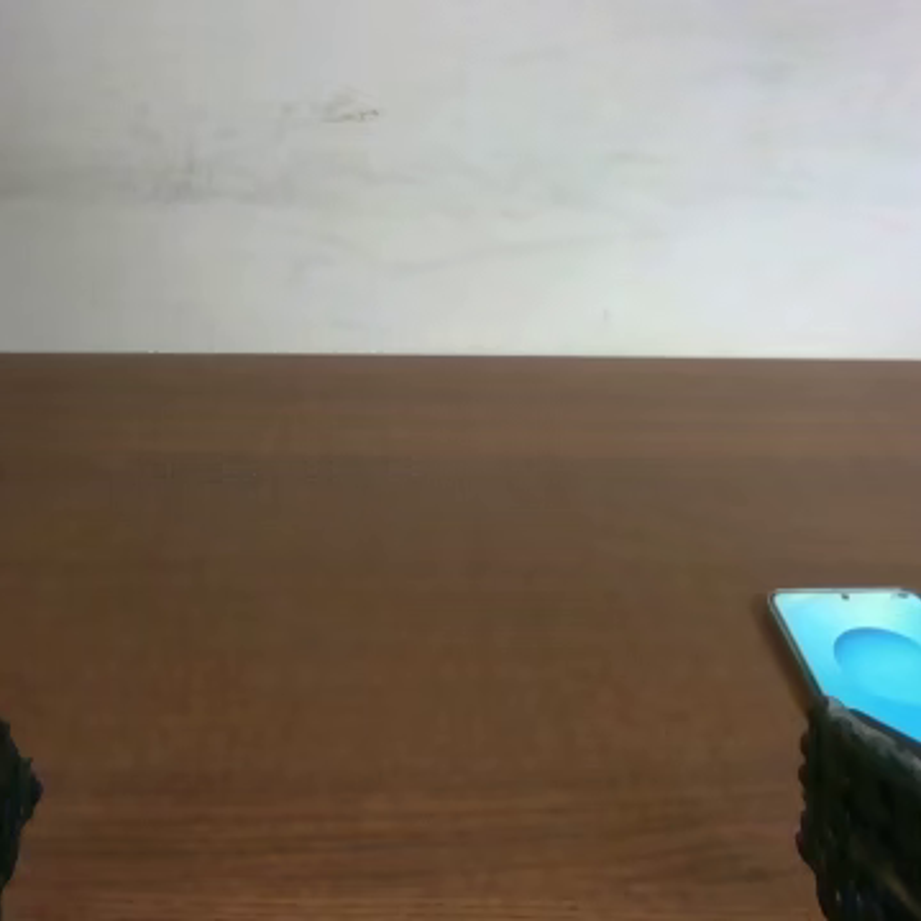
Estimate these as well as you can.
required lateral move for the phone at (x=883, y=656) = right
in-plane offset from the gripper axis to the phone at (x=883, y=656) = 190 mm right; 149 mm down
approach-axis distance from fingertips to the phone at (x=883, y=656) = 199 mm
